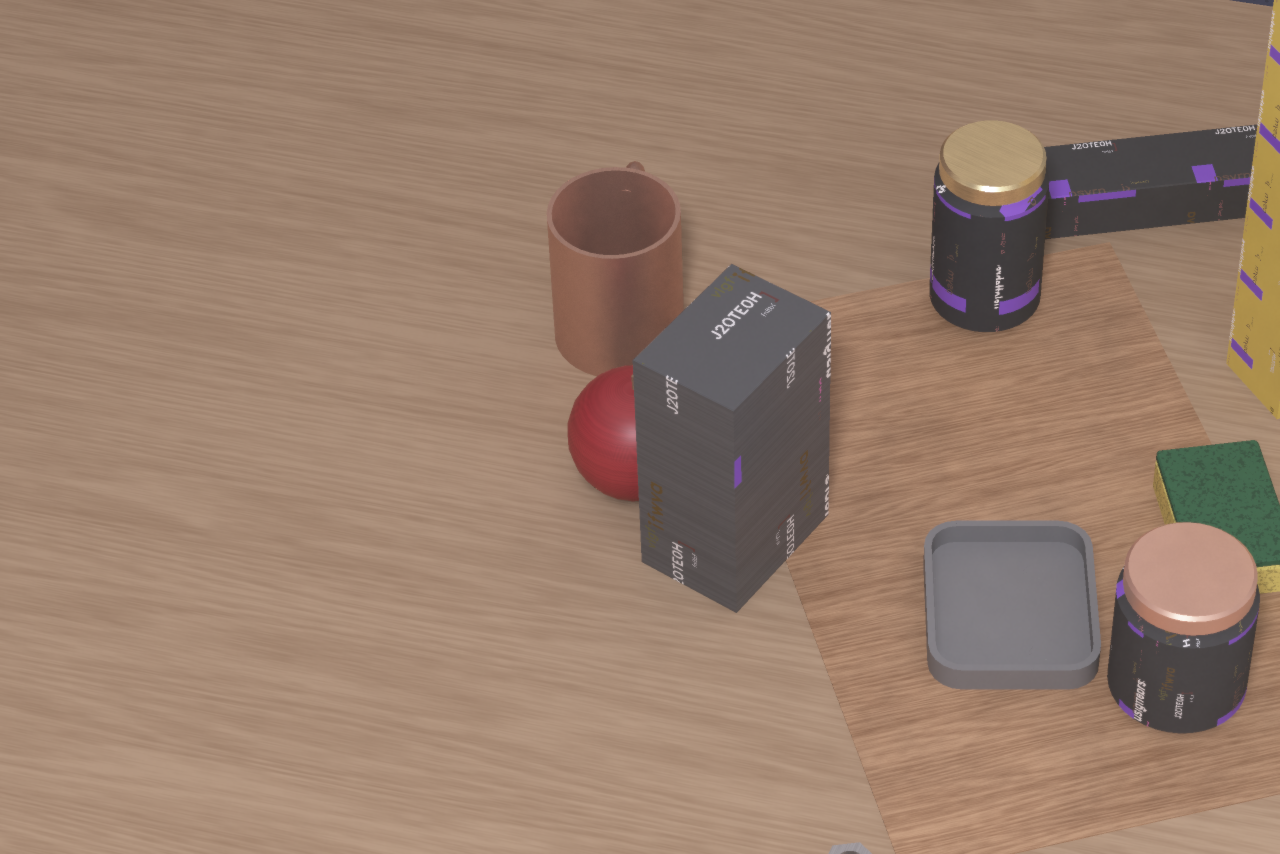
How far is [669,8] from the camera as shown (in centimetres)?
232.4

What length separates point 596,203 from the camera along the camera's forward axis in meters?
2.083

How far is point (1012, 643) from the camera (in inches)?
75.94

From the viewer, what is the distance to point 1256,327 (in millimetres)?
2027

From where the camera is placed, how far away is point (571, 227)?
2.084 metres

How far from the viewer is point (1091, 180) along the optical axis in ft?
7.027

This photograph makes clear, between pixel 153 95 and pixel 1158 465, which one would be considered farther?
pixel 153 95

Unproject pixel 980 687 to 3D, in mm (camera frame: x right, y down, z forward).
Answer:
(188, 143, 1909)

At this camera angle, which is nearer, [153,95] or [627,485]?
[627,485]

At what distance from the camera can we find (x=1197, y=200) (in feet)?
7.051

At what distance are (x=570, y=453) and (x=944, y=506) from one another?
218 millimetres

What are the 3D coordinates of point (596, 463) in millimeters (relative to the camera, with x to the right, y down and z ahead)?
(-25, 21, 1976)

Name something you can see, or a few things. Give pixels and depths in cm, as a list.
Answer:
- box (1149,181): 213.9 cm
- jar (1183,628): 182.0 cm

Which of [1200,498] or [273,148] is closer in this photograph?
[1200,498]

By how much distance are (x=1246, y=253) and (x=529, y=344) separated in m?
0.433

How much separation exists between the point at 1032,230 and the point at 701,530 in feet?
0.950

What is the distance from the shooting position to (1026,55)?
7.479 ft

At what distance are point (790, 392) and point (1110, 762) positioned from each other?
264mm
